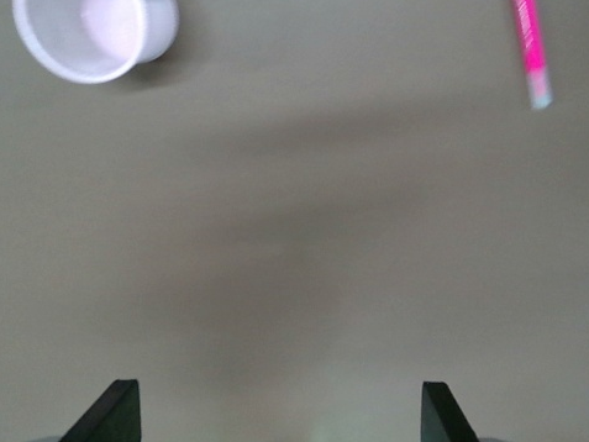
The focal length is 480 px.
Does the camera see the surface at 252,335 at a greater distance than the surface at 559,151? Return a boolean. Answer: true
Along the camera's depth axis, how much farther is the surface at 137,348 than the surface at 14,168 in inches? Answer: 3.3 inches
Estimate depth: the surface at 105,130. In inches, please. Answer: 18.2 inches
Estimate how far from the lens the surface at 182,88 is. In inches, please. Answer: 17.5 inches
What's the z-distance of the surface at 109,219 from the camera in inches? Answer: 19.6 inches
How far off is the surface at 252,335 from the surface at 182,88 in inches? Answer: 11.0 inches
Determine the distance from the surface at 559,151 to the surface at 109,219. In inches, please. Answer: 18.1 inches
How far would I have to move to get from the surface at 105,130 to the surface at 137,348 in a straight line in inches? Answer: 10.0 inches
